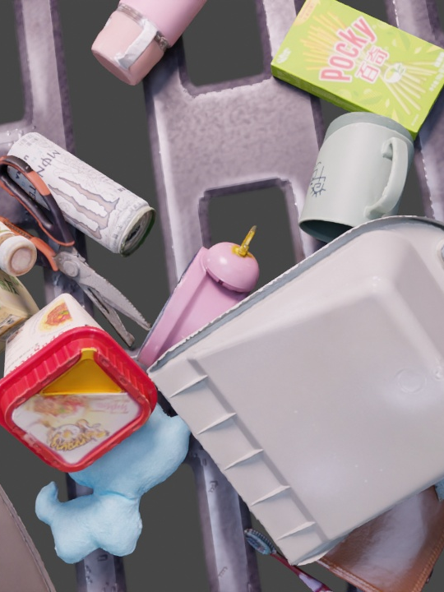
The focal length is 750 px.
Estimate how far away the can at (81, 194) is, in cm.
72.9
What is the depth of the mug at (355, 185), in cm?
66.6
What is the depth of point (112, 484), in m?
0.67
